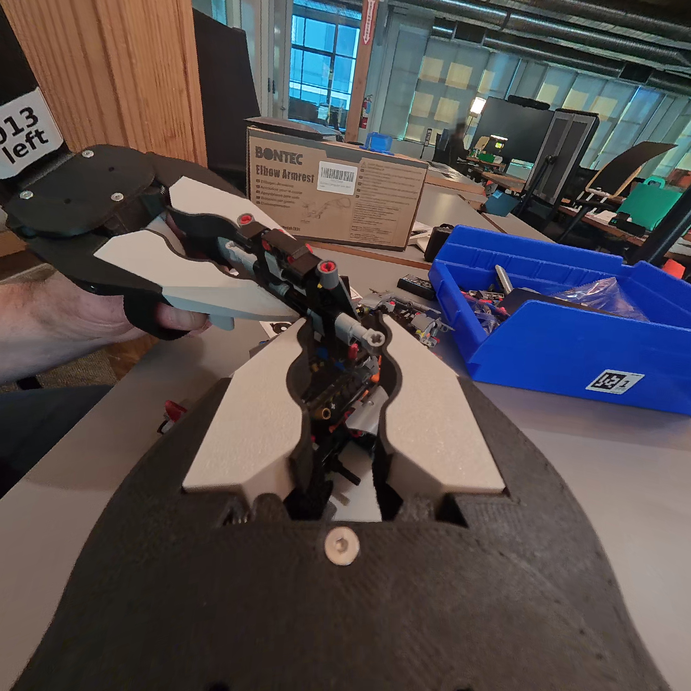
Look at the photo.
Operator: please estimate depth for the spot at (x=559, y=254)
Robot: Approx. 407 mm.
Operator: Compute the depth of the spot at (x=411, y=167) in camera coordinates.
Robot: Approx. 469 mm.
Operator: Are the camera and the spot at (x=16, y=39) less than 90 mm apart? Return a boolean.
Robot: False
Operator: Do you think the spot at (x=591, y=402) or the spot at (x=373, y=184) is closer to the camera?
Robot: The spot at (x=591, y=402).
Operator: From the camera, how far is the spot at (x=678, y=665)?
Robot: Approx. 149 mm.
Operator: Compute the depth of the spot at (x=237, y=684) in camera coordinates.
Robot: Approx. 37 mm.
